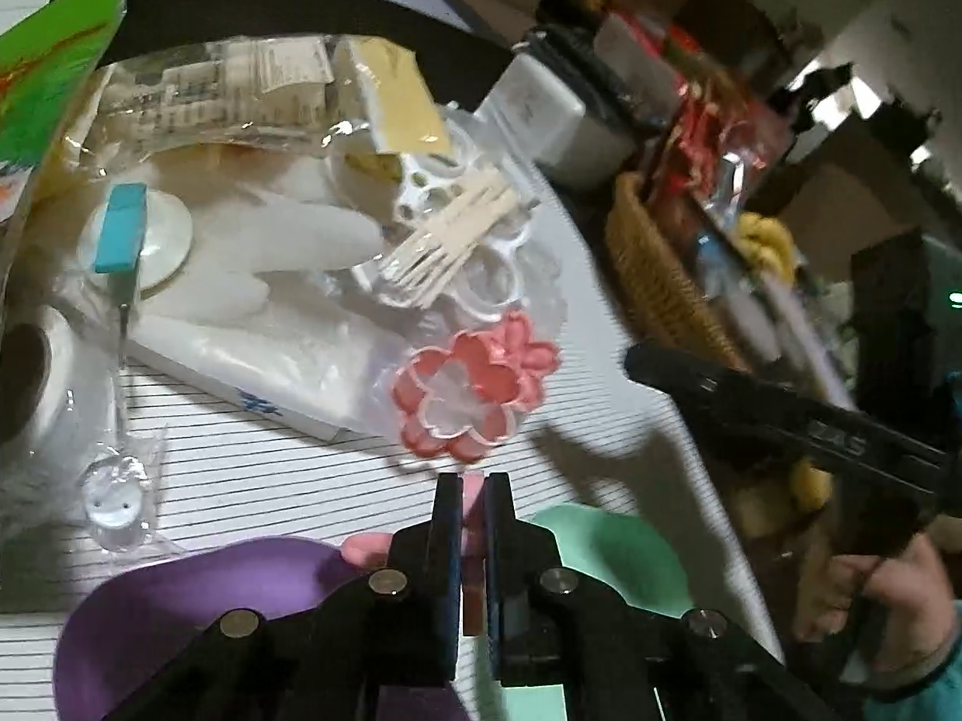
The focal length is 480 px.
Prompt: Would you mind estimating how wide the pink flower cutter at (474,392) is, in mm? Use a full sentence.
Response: The real width of the pink flower cutter at (474,392) is roughly 46 mm.

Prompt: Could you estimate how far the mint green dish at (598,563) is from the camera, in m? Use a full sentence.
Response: In this image, the depth of the mint green dish at (598,563) is roughly 0.217 m.

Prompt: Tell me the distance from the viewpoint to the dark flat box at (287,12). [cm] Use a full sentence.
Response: In this image, the depth of the dark flat box at (287,12) is roughly 21.0 cm.

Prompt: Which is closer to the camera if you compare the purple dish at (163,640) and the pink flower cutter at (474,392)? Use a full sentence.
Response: For the purple dish at (163,640) versus the pink flower cutter at (474,392), closer to the camera is the purple dish.

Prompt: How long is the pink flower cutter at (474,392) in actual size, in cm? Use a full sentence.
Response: The estimate for the length of the pink flower cutter at (474,392) is 7.4 cm.

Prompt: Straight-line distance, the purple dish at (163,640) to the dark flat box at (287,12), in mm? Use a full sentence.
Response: The segment joining the purple dish at (163,640) and the dark flat box at (287,12) has a length of 310 mm.

